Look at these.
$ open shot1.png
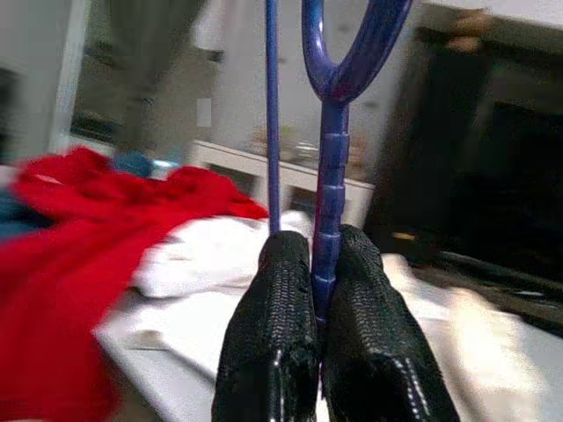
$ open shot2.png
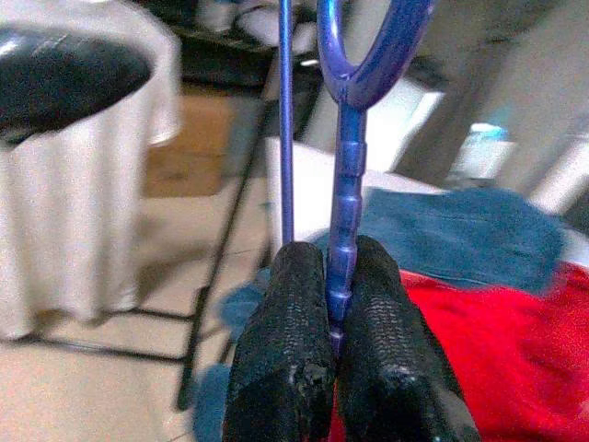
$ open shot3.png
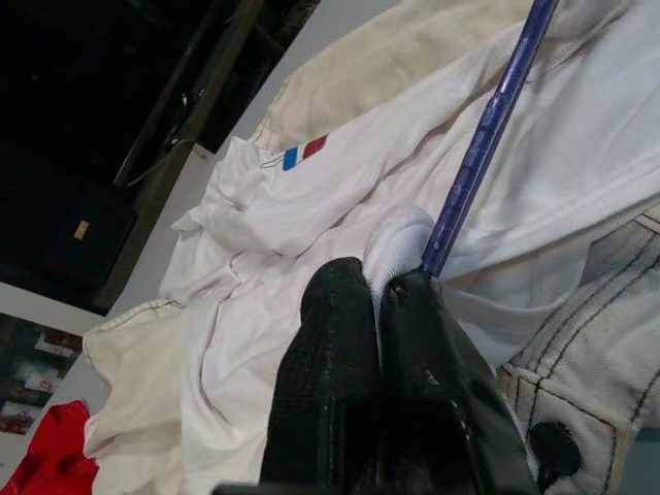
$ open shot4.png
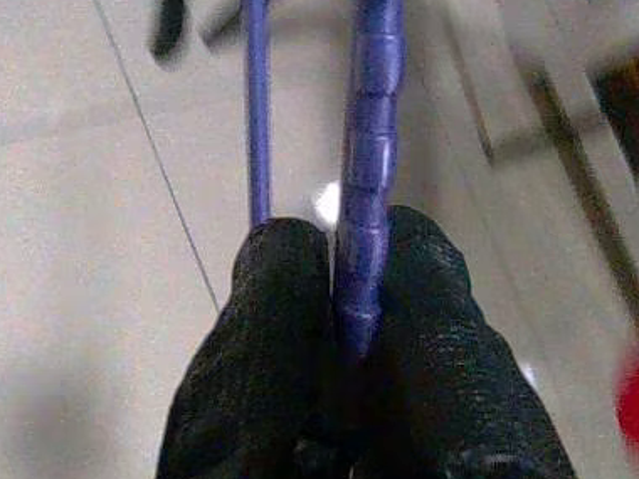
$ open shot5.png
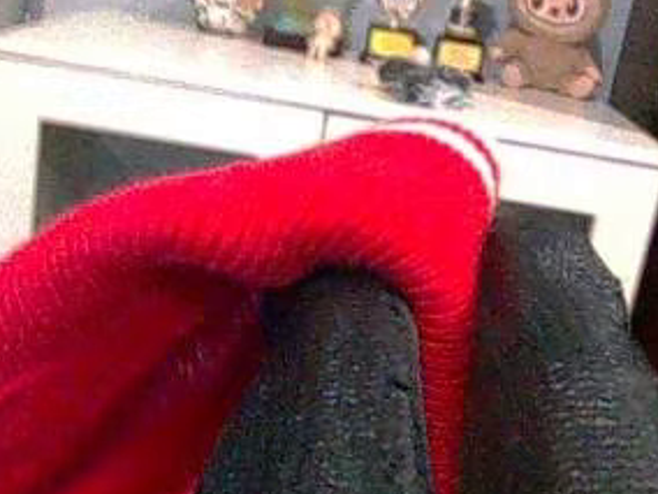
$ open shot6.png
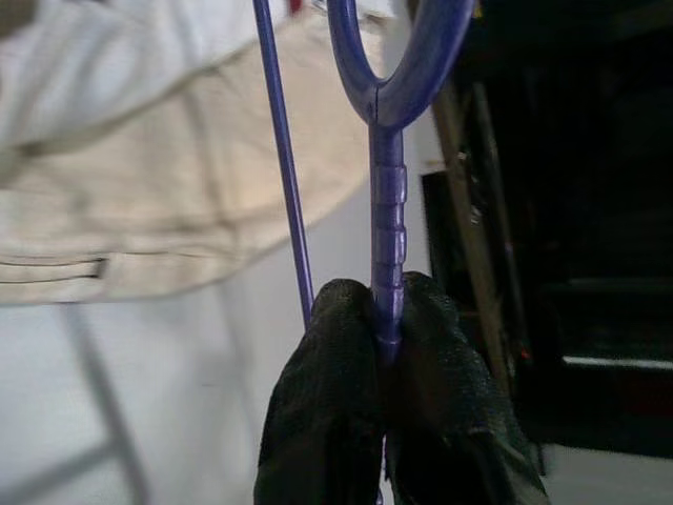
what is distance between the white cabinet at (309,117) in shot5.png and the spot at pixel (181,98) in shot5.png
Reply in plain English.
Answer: The vector from the white cabinet at (309,117) in shot5.png to the spot at pixel (181,98) in shot5.png has a length of 13.3 centimeters.
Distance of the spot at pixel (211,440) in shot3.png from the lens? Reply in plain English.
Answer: Looking through the camera, the spot at pixel (211,440) in shot3.png is about 23.7 centimeters away.
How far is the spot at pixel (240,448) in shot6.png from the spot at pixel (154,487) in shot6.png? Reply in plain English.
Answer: The segment joining the spot at pixel (240,448) in shot6.png and the spot at pixel (154,487) in shot6.png has a length of 5.2 centimeters.
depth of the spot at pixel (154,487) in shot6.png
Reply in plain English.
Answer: The depth of the spot at pixel (154,487) in shot6.png is 17.5 centimeters.
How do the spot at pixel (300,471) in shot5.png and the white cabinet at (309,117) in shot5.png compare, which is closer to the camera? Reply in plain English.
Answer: For the spot at pixel (300,471) in shot5.png versus the white cabinet at (309,117) in shot5.png, closer to the camera is the spot at pixel (300,471) in shot5.png.
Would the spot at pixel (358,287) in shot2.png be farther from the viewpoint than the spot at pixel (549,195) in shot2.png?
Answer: no
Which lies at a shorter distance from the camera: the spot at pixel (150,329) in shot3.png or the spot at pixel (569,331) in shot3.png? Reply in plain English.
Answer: Of the spot at pixel (150,329) in shot3.png and the spot at pixel (569,331) in shot3.png, the lower depth value goes to the spot at pixel (569,331) in shot3.png.
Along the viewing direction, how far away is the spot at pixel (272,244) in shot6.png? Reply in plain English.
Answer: The depth of the spot at pixel (272,244) in shot6.png is 22.7 centimeters.
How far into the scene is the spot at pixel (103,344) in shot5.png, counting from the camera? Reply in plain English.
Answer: The range from the camera to the spot at pixel (103,344) in shot5.png is 9.2 centimeters.
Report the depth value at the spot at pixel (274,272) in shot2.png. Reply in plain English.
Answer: The image puts the spot at pixel (274,272) in shot2.png at a depth of 8.0 centimeters.
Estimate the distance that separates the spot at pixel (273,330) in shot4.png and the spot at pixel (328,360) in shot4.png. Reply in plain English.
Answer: The distance separating the spot at pixel (273,330) in shot4.png and the spot at pixel (328,360) in shot4.png is roughly 0.7 centimeters.
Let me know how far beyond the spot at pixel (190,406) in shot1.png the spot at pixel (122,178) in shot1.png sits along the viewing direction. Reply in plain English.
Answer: Relative to the spot at pixel (190,406) in shot1.png, the spot at pixel (122,178) in shot1.png is further back by 27.7 centimeters.
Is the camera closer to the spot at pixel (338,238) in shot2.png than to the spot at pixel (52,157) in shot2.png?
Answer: yes
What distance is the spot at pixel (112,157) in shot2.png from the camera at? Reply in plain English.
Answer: Looking through the camera, the spot at pixel (112,157) in shot2.png is about 79.0 centimeters away.
